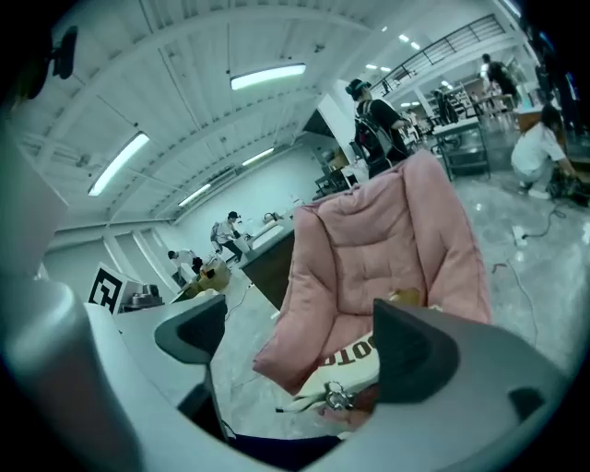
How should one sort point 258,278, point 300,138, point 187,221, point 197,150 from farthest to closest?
point 300,138 → point 187,221 → point 197,150 → point 258,278

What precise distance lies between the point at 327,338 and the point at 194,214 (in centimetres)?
512.9

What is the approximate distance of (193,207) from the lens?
3.988 m

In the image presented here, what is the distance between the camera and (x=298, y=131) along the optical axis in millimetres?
4064

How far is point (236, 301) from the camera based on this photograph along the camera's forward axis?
208.7cm

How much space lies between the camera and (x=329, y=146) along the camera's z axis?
451.1 centimetres

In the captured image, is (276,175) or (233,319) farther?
(276,175)

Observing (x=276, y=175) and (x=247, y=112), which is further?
(x=276, y=175)

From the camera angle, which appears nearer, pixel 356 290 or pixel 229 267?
pixel 356 290

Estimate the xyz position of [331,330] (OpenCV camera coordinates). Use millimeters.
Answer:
(137, 377, 469)

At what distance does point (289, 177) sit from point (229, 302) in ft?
13.439

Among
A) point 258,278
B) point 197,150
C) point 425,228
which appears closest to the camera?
point 425,228

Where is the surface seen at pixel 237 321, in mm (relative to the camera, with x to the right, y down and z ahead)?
(-788, 1176, 1604)

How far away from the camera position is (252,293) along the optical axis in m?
2.102

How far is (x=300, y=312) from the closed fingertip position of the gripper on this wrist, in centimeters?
43.0

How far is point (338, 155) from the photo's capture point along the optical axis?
3543 mm

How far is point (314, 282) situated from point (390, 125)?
4.222 feet

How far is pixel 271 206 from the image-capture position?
177.66 inches

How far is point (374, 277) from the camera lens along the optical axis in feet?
1.628

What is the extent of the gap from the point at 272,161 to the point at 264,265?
14.835ft

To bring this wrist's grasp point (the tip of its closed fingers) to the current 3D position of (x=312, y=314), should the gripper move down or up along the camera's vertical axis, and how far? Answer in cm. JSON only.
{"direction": "down", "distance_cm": 24.3}

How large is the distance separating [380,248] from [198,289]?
368.7 centimetres

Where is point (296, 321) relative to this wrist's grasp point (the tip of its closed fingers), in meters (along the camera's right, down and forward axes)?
(0.007, 0.256, 0.336)

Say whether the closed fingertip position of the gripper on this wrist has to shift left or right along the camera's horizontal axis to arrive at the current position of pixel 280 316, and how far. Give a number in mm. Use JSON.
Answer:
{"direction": "left", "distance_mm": 51}

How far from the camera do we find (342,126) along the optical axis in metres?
2.893

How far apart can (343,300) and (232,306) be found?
6.964ft

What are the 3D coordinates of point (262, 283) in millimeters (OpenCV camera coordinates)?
(-210, 309, 820)
